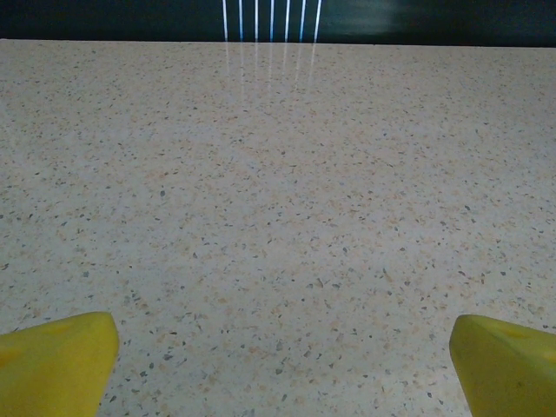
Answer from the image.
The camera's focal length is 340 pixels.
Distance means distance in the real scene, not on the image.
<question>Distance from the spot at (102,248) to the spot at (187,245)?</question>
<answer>4.9 cm.</answer>
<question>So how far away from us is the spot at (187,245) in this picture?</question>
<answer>20.2 cm.</answer>
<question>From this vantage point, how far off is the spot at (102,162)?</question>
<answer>24.7 cm.</answer>
